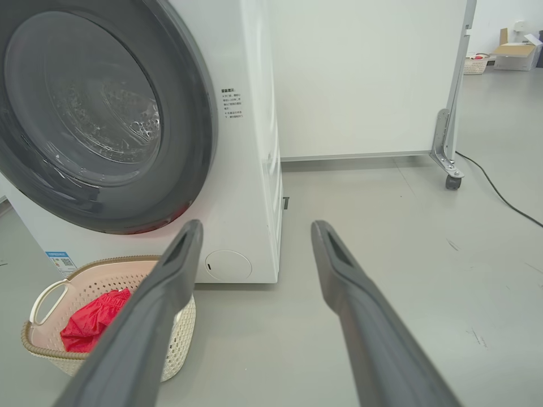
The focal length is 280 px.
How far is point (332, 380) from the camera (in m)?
0.478
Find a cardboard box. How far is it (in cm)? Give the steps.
Location: (516, 54)
Edges: (497, 48), (538, 57)
Size in the image = √((538 - 497)² + (57 - 48)²) = 42 px
True size ≈ 31.9 cm
Depth = focal length × true size / size in the image = 280 × 31.9 / 42 = 212.7 cm
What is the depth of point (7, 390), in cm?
54.0
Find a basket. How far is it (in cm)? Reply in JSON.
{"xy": [119, 273], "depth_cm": 62.4}
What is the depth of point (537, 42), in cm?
205.3
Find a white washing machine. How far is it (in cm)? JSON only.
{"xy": [111, 95], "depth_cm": 47.5}
